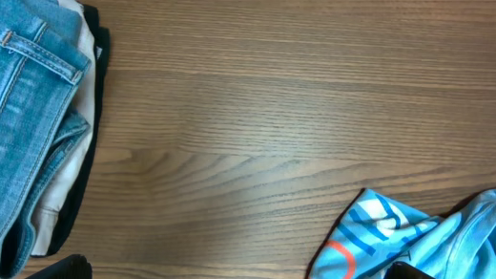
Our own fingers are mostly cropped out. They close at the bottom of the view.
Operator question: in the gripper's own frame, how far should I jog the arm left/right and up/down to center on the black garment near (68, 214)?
17.5 centimeters left, 11.3 centimeters down

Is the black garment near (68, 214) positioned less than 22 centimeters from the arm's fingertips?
no

